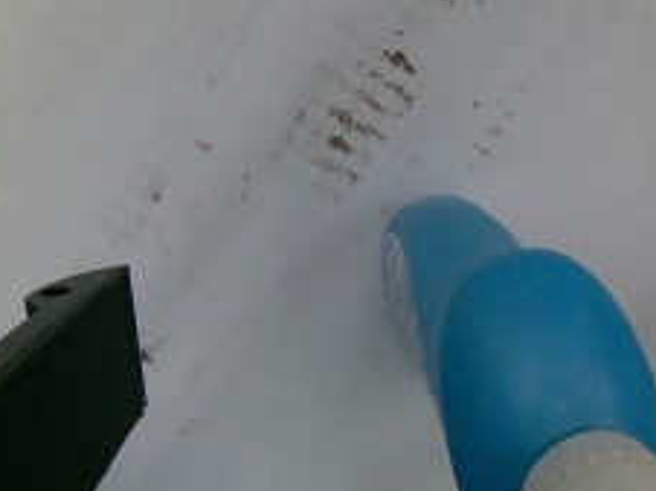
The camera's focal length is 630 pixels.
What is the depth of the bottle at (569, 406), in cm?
14.3
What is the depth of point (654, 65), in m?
0.290
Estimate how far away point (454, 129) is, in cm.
28.8
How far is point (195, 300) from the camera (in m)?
0.295
